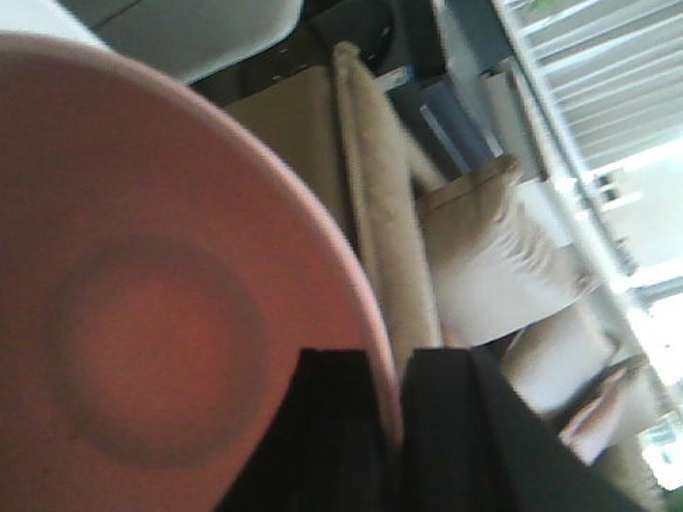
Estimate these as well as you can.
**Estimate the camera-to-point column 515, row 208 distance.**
163.5 cm

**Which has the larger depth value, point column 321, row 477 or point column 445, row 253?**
point column 445, row 253

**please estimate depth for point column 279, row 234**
15.0 cm

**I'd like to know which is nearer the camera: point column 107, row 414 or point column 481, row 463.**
point column 481, row 463

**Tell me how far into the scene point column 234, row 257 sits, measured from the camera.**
16.3 cm

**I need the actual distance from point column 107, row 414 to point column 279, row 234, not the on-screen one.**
6.8 cm

